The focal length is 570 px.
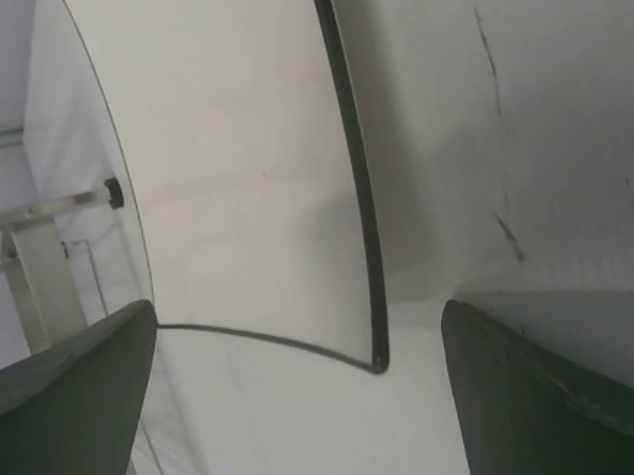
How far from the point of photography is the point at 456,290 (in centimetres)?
14.9

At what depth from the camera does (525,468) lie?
0.320 ft

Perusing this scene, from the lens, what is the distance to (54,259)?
1.319 ft

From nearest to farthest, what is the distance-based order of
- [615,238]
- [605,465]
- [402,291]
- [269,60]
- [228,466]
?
[605,465]
[615,238]
[402,291]
[269,60]
[228,466]

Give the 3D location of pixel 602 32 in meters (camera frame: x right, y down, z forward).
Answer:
(0.050, -0.036, 0.103)

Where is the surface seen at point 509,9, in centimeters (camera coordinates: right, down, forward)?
(3.9, -4.6, 11.7)

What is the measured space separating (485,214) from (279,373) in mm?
152

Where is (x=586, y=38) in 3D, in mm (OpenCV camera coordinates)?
(49, -36, 105)

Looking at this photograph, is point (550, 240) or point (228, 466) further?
point (228, 466)

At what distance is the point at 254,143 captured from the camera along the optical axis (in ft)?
0.711

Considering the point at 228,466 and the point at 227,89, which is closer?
the point at 227,89

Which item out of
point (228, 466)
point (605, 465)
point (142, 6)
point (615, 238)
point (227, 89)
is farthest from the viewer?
point (228, 466)

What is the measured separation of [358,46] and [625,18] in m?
0.074

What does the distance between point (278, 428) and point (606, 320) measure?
19.6 centimetres

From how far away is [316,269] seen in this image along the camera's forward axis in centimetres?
20.5

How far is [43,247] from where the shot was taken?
0.400 meters

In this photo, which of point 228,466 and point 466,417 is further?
point 228,466

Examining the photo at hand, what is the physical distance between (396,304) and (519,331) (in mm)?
44

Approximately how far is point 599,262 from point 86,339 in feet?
0.343

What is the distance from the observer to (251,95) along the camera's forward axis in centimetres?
20.9

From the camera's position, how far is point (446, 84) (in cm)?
13.5

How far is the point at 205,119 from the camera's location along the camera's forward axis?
24.6cm

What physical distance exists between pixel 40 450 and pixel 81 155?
456 millimetres
